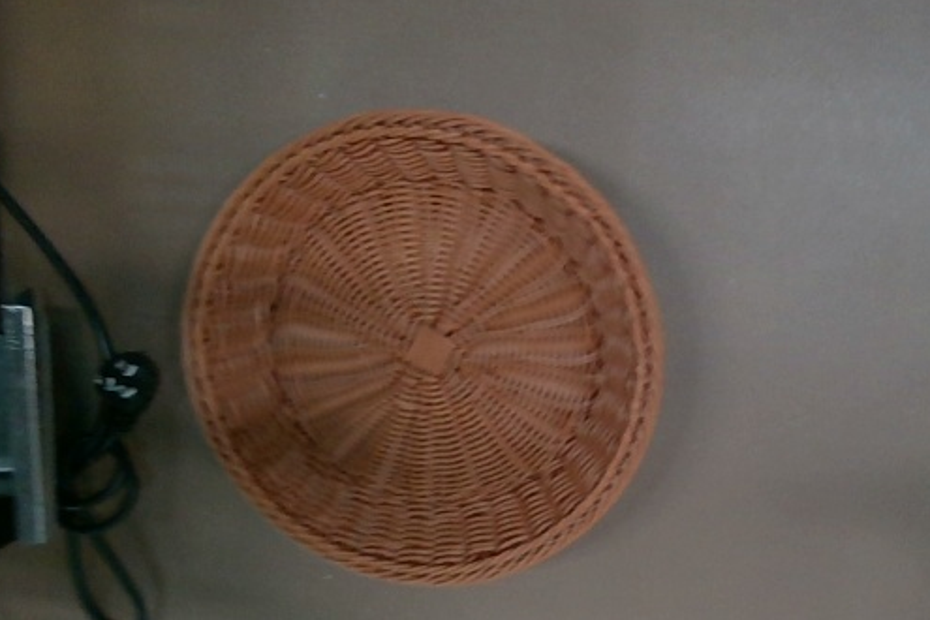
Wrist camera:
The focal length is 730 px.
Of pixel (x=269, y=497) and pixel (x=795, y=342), pixel (x=269, y=497) is higher.
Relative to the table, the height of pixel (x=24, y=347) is 4.3 inches.
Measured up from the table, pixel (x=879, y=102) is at 0.0 inches.
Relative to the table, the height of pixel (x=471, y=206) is 0.6 inches.
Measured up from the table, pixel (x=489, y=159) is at 1.5 inches.
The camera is 18.9 inches above the table.
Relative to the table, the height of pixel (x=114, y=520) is 1.1 inches.
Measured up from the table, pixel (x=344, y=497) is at 1.3 inches.
